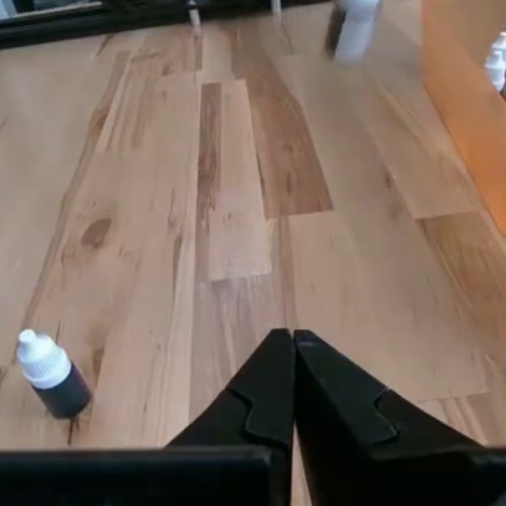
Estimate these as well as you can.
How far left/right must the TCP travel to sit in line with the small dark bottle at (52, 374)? Around 89 mm left.
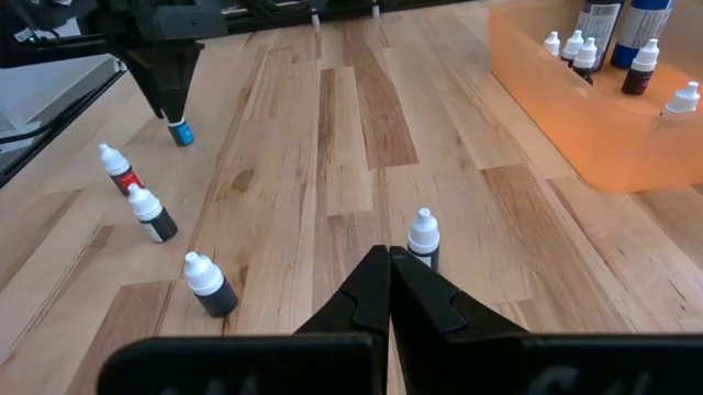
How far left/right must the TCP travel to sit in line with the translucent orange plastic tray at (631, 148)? Around 166 mm right.
